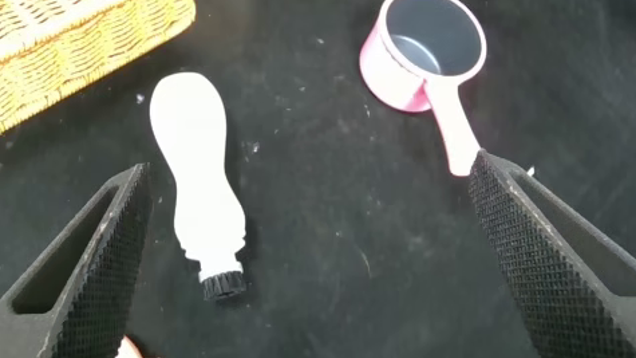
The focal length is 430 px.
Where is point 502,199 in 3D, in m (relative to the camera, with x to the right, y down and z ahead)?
(0.044, 0.005, 0.108)

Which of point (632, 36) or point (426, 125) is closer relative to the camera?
point (426, 125)

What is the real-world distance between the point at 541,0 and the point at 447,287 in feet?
1.12

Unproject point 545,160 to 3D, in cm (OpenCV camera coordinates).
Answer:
(19.5, -1.6, 39.3)

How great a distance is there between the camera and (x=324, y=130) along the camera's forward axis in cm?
33.7

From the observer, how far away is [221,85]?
32.6cm

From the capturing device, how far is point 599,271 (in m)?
0.09

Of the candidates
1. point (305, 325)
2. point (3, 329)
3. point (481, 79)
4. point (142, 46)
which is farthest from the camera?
point (481, 79)

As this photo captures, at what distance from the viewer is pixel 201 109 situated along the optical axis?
11.01 inches

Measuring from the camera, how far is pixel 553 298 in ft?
0.30

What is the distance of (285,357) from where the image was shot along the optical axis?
26.5 centimetres

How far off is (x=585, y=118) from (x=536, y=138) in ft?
0.21

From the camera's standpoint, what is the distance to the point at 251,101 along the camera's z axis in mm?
328

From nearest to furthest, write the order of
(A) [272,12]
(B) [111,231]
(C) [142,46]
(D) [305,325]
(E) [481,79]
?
(B) [111,231] → (D) [305,325] → (C) [142,46] → (A) [272,12] → (E) [481,79]

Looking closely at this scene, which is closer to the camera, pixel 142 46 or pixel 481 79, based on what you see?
pixel 142 46

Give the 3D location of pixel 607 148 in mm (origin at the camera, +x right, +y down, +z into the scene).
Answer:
(262, -28, 419)

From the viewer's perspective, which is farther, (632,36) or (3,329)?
(632,36)

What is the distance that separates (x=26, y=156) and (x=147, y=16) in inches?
4.93

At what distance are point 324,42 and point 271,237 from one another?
17.9 centimetres

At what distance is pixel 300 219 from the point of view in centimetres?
30.3

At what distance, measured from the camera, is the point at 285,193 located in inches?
12.08

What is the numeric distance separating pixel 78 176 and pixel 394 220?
0.730 ft

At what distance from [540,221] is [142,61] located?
0.986 feet
